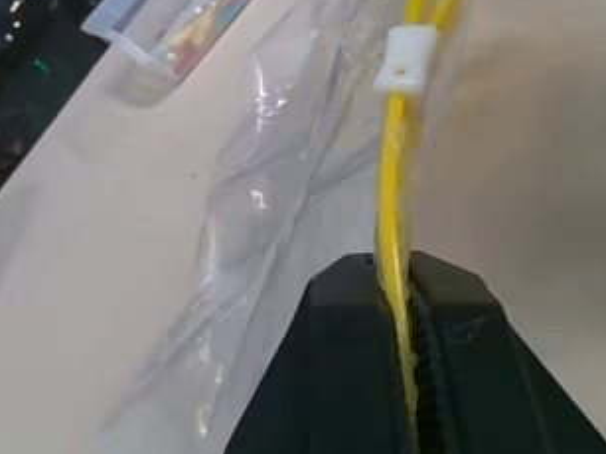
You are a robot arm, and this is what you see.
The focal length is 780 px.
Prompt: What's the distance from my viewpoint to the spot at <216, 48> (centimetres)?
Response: 47 centimetres

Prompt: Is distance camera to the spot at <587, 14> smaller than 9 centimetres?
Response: No

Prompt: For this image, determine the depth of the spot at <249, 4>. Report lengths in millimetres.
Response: 437 millimetres

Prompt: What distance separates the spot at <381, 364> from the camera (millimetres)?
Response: 69 millimetres

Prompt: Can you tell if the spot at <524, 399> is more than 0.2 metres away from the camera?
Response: No

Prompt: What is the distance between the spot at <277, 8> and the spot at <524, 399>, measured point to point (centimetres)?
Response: 37 centimetres

